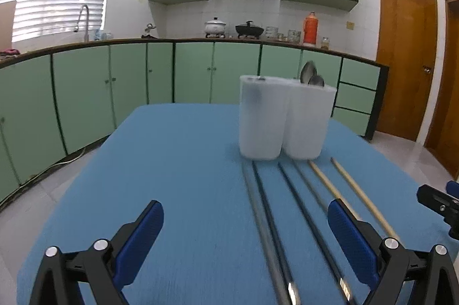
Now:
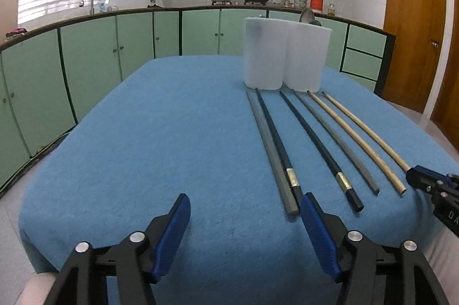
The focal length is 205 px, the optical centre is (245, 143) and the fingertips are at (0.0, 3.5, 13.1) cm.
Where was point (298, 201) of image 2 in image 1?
out of view
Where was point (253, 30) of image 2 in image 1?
[251, 95]
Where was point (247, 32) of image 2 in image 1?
[245, 96]
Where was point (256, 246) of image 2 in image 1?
out of view
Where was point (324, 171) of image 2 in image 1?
[326, 278]
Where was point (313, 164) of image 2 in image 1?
[315, 270]
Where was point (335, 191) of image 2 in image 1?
[336, 301]
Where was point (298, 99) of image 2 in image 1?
[299, 174]
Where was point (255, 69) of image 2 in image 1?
[252, 139]
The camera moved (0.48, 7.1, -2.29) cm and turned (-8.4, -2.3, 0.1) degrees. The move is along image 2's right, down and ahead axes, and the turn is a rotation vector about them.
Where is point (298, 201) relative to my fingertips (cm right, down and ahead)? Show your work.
In image 1: out of view, so can't triangulate
Depth by eye ≈ 14.1 cm
Right of the camera ≈ 3.8 cm
Down from the camera ≈ 4.3 cm
Offset = (right, down, depth) - fingertips = (3.8, 4.3, 14.1) - (0.0, 3.5, 13.1) = (3.8, 0.8, 1.0) cm
Between the fingers? maybe
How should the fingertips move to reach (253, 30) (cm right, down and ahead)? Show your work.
In image 1: (251, 95)
Lens distortion: too large to triangulate
Depth by eye ≈ 28.2 cm
Right of the camera ≈ 1.3 cm
Down from the camera ≈ -17.4 cm
Offset = (right, down, depth) - fingertips = (1.3, -17.4, 28.2) - (0.0, 3.5, 13.1) = (1.3, -20.9, 15.1) cm
Between the fingers? no
